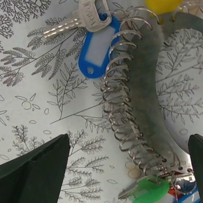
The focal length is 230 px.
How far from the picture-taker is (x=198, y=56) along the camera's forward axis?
161mm

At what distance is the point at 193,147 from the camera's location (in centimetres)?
13.2

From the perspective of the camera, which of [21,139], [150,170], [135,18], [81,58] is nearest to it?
[135,18]

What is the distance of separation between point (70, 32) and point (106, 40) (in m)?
0.028

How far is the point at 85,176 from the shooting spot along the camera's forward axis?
0.730 feet

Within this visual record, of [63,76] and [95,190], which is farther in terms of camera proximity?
[95,190]

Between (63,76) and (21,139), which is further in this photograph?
(21,139)

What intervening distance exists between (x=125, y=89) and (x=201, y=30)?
0.068 metres

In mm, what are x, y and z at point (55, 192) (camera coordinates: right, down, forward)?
(-24, 49, 124)

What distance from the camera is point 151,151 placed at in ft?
0.624

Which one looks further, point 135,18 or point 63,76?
point 63,76

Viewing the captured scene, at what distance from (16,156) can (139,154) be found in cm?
11.9

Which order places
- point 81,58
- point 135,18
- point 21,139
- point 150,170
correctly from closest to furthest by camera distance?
point 135,18
point 81,58
point 150,170
point 21,139

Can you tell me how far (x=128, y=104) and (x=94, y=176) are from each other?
86mm

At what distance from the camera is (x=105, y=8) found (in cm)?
16.2

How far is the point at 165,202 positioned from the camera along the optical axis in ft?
0.703

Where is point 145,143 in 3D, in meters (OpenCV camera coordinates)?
(0.037, 0.035, 0.189)

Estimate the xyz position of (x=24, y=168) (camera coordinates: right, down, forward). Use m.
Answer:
(-0.030, 0.026, 0.093)

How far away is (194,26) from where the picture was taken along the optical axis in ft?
0.480

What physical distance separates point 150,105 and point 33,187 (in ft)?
0.353

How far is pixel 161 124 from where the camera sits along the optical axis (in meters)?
0.180

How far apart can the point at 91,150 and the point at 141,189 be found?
57 mm

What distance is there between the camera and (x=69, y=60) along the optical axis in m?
0.182
